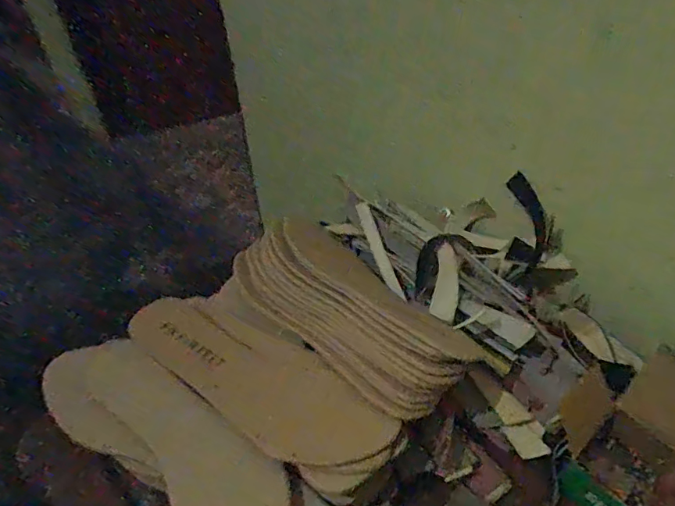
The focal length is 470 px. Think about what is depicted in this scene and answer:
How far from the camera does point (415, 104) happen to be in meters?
0.504

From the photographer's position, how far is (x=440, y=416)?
1.244 ft

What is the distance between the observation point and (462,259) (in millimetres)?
452

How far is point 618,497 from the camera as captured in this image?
0.341m

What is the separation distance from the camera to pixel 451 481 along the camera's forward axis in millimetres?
356

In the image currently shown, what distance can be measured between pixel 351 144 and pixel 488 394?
0.901 feet

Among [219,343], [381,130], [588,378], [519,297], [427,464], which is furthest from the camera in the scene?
[381,130]

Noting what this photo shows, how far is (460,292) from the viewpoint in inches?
17.09

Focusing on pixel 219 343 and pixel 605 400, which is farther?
pixel 605 400

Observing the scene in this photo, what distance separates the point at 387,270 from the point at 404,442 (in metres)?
0.186

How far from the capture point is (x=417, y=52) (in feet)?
1.595

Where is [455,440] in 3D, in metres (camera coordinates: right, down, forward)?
(0.095, 0.151, 0.374)

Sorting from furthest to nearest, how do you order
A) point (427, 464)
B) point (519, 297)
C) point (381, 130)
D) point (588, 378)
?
point (381, 130) > point (519, 297) > point (588, 378) > point (427, 464)

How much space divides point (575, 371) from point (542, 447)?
7.3cm

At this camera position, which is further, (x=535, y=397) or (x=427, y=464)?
(x=535, y=397)

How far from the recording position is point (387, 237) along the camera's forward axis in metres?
0.494

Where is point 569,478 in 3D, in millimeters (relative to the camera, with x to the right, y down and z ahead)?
(183, 179, 359)

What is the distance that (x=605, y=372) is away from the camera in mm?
396

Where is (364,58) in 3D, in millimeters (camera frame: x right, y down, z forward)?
(27, -192, 463)

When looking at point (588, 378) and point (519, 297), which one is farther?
point (519, 297)

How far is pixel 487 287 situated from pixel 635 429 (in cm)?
16.8

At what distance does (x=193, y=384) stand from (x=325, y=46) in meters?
0.313

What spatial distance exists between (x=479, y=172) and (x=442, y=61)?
0.424 ft
